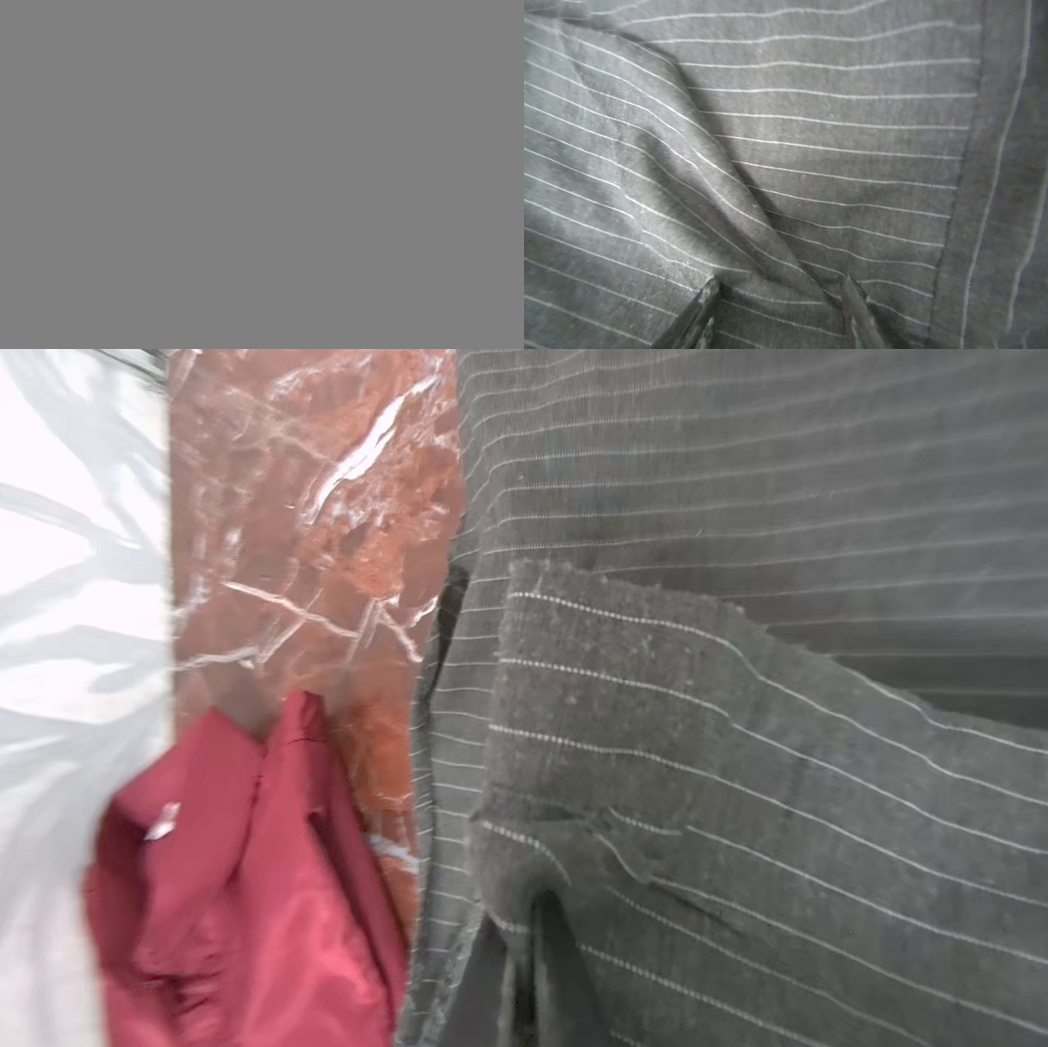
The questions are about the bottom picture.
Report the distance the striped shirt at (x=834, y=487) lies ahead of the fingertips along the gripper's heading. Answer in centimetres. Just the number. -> 9.5
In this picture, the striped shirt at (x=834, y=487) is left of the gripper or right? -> right
